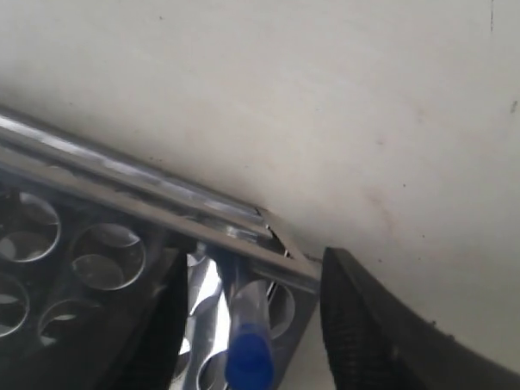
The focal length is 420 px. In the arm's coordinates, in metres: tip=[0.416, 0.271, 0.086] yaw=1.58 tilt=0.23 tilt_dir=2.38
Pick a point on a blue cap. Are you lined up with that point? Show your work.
Blue cap: at (249, 366)
Where the gripper would land: (247, 253)
Error right in the image ≈ -0.005 m
Error up in the image ≈ -0.014 m
Image right, in the arm's axes = (cos(yaw), sin(yaw)) = (cos(1.58), sin(1.58)) = (-0.009, 1.000)
Image up, in the arm's axes = (-sin(yaw), cos(yaw)) = (-1.000, -0.009)
Move = error right * image right + error up * image up = -0.005 * (-0.009, 1.000) + (-0.014) * (-1.000, -0.009) = (0.014, -0.005) m
Goal = tip + move = (0.416, 0.271) + (0.014, -0.005) = (0.430, 0.266) m
Distance to move = sqrt(0.014^2 + (-0.005)^2) = 0.015 m
Lined up (within 0.02 m)? 0.015 < 0.02, so yes
